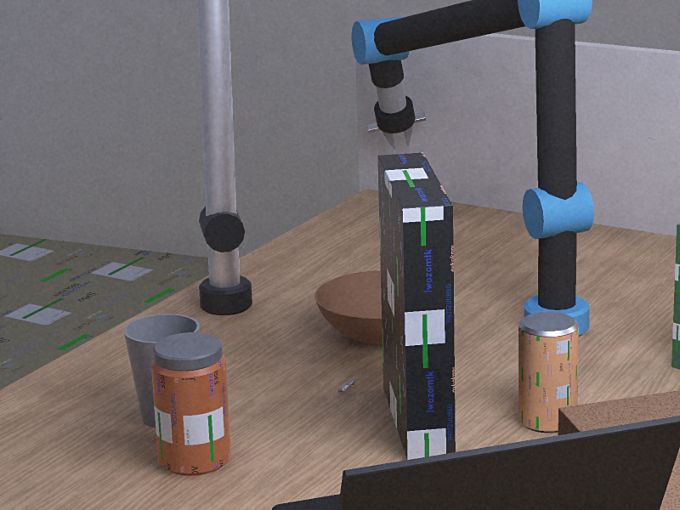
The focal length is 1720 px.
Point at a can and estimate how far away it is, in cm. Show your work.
Location: (546, 369)
Endpoints: (518, 372), (577, 372)
Size in the image = 577 - 518 = 59 px
Actual size ≈ 6.4 cm
Depth = focal length · actual size / size in the image = 1720 · 6.4 / 59 = 186.6 cm
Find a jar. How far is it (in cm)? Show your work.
Location: (191, 404)
Endpoints: (186, 332), (196, 474)
Size in the image = √((196 - 186)² + (474 - 332)²) = 142 px
Actual size ≈ 15.1 cm
Depth = focal length · actual size / size in the image = 1720 · 15.1 / 142 = 182.9 cm
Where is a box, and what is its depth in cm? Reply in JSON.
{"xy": [417, 303], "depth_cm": 179.7}
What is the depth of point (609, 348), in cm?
213.0
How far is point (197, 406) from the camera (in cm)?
181.1
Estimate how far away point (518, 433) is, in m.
1.914
